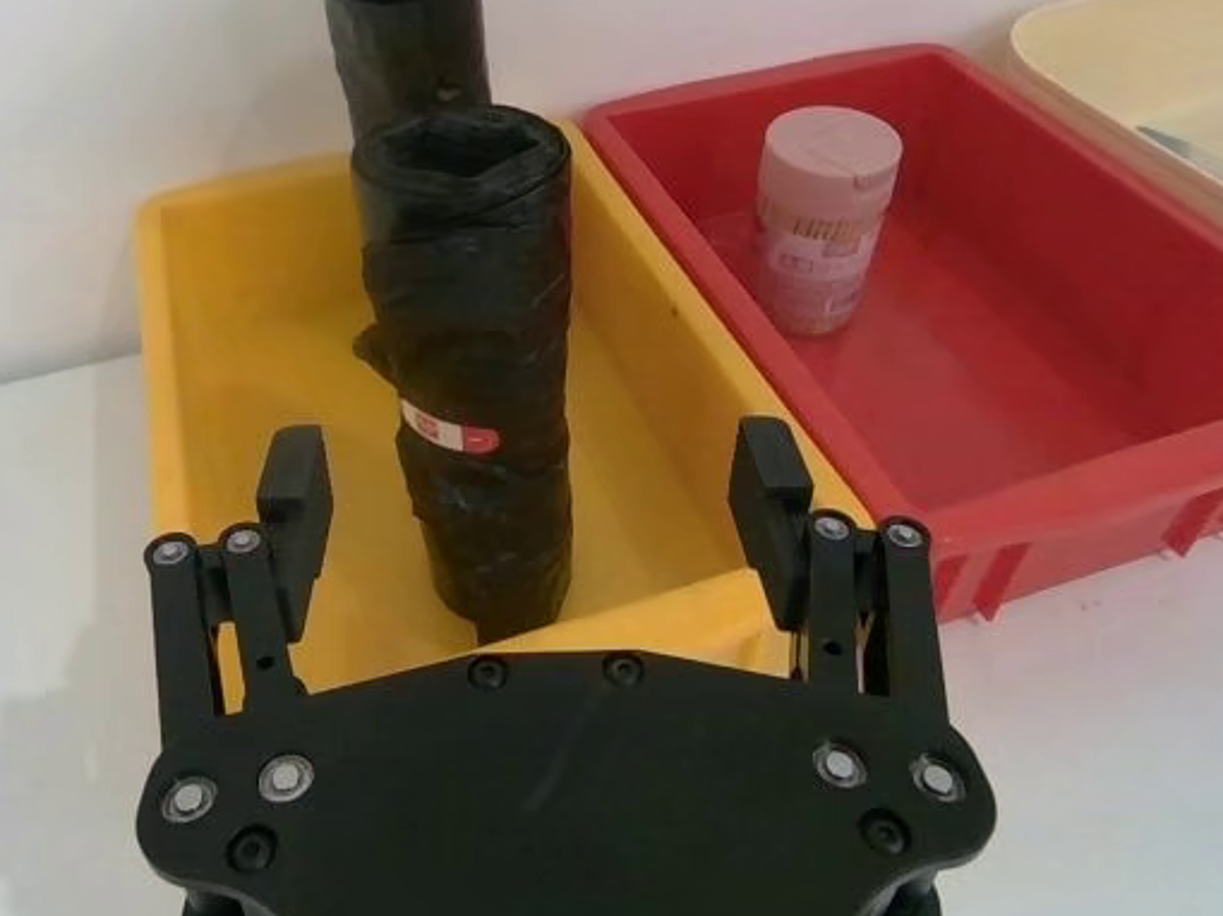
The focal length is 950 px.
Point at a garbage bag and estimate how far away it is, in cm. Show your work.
Pixel: (471, 346)
Opposite edges: (387, 374), (562, 374)
Apparent size = 562 - 387 = 175 px
Actual size ~ 4.4 cm
Distance = focal length * actual size / apparent size = 950 * 4.4 / 175 = 23.9 cm
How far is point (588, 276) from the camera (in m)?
0.402
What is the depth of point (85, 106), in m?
0.321
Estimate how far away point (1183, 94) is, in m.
0.515
